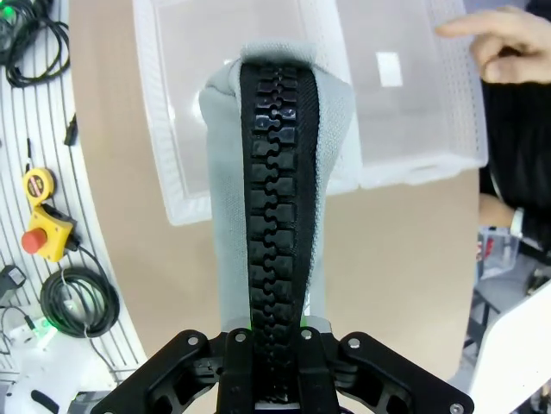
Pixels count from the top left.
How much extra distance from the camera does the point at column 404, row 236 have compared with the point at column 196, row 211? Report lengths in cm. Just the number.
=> 12.8
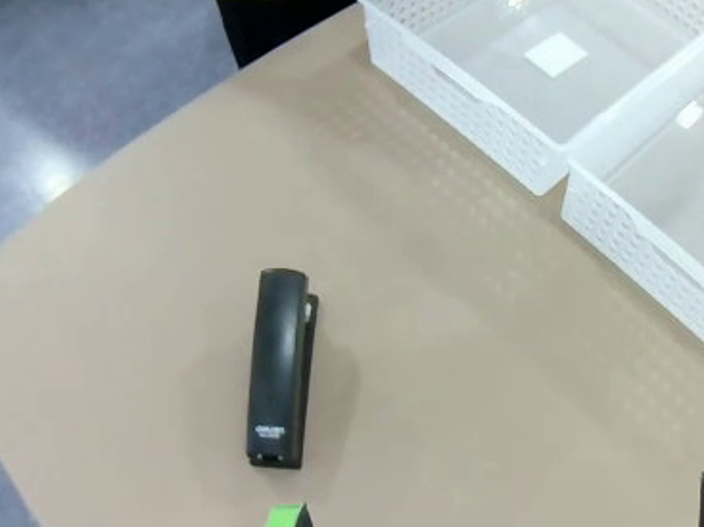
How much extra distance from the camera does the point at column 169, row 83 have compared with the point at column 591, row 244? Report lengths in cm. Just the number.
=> 133.5
